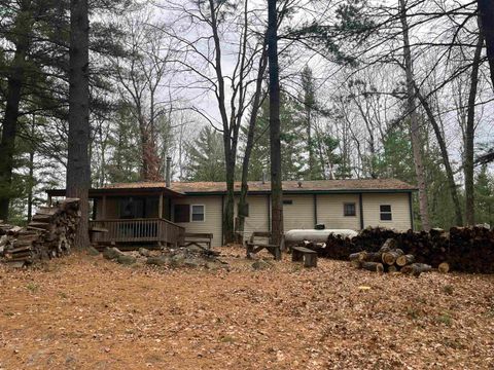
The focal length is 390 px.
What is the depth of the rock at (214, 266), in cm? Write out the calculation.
Edges: (205, 265), (220, 265)
True size: about 34.9 cm
Apparent size = 220 - 205 = 15 px
Depth = focal length * true size / apparent size = 390 * 34.9 / 15 = 907.4 cm
